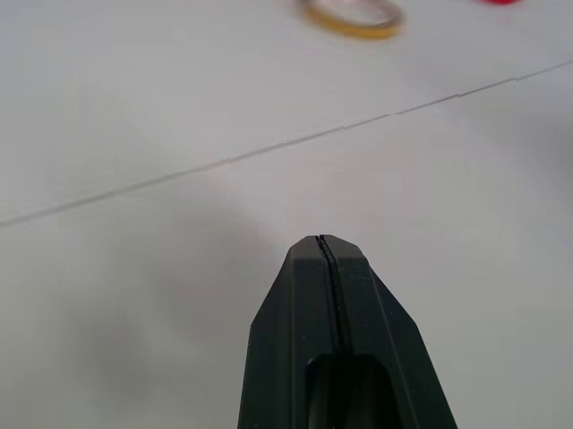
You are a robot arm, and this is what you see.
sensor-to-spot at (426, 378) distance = 57 mm
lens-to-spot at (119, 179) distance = 197 mm
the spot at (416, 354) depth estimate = 60 mm
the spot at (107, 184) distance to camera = 194 mm
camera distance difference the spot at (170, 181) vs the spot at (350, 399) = 140 mm
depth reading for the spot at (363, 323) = 61 mm
